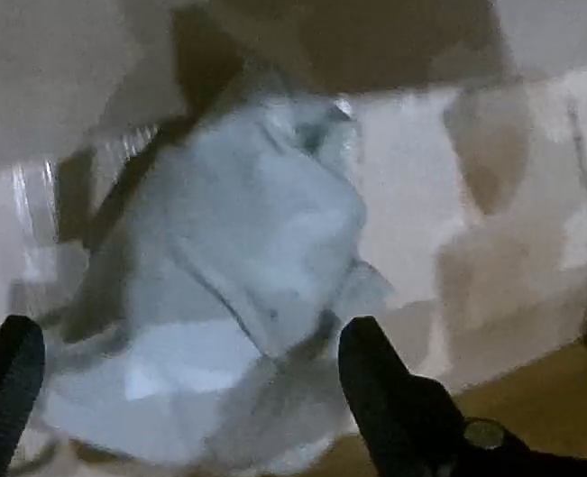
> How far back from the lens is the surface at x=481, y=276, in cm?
19.9 centimeters
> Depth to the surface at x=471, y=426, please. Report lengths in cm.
8.4 centimeters
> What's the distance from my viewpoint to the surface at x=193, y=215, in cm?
12.7 centimeters
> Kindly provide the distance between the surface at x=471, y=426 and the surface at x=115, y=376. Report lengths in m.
0.086 meters
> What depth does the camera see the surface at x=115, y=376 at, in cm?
13.1 centimeters
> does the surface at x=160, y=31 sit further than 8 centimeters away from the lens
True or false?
True
